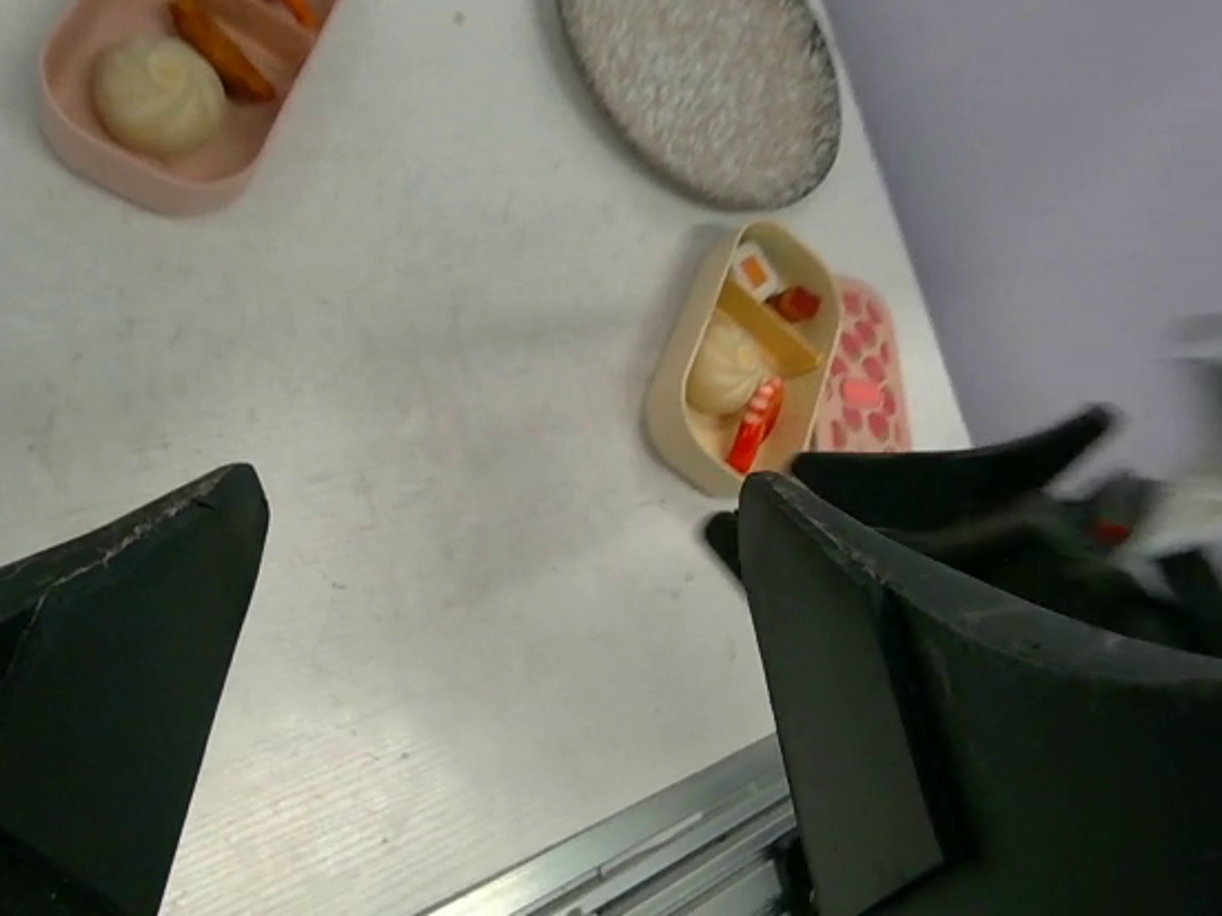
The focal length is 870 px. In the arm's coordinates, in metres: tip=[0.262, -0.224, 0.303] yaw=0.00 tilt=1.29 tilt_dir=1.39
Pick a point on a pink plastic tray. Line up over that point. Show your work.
Pink plastic tray: at (167, 196)
Where the gripper would land: (167, 620)
Offset right in the picture ≈ -0.033 m
Offset up in the picture ≈ 0.187 m
Picture right, in the arm's axes = (cos(yaw), sin(yaw)) = (cos(0.00), sin(0.00)) = (1.000, 0.000)
Picture up, in the arm's axes = (-sin(yaw), cos(yaw)) = (0.000, 1.000)
Move = offset right * picture right + offset up * picture up = -0.033 * (1.000, 0.000) + 0.187 * (0.000, 1.000) = (-0.033, 0.187) m
Target = tip + move = (0.262, -0.224) + (-0.033, 0.187) = (0.229, -0.037) m
Distance to move = sqrt((-0.033)^2 + 0.187^2) = 0.190 m
Lined up already (within 0.02 m)? 0.190 >= 0.02, so no
